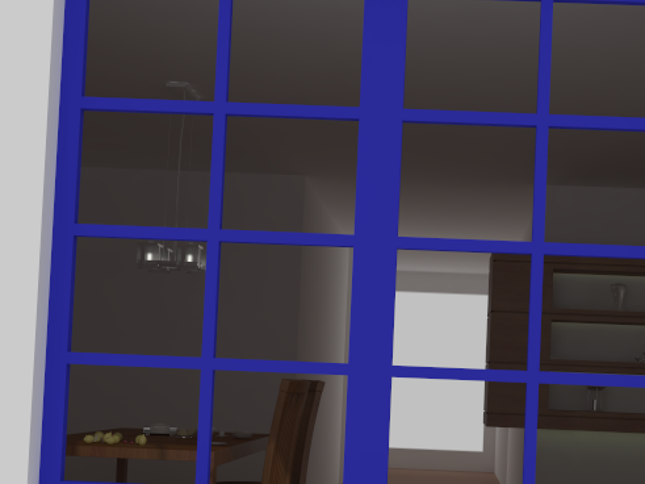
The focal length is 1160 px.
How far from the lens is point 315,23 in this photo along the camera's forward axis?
15.8 ft

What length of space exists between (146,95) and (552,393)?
348 centimetres

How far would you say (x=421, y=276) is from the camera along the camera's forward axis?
48.6 feet

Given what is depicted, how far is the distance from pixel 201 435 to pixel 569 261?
16.6ft

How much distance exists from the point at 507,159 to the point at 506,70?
6.78 feet

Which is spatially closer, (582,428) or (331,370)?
(331,370)

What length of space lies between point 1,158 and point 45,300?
14.8 inches

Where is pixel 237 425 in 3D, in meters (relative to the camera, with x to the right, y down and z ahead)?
(-0.60, 1.28, 8.16)

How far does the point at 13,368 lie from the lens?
3.03 metres

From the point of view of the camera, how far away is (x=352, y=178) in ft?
27.3

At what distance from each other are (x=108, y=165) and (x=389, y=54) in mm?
5511

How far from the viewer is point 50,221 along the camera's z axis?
3136 millimetres

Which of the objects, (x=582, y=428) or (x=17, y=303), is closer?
(x=17, y=303)

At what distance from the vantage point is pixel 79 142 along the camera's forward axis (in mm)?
3179

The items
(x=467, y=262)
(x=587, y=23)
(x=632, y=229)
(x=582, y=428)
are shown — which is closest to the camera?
(x=587, y=23)

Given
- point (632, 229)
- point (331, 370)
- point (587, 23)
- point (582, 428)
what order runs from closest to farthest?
1. point (331, 370)
2. point (587, 23)
3. point (582, 428)
4. point (632, 229)

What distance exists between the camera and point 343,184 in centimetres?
861

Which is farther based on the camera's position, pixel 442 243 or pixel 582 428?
pixel 582 428

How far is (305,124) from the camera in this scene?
263 inches

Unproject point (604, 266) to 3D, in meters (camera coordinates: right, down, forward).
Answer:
(1.88, 0.16, 7.66)

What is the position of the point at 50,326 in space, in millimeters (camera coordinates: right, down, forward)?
(-708, 225, 3120)

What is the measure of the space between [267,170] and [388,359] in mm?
5285

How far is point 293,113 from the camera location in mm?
3122
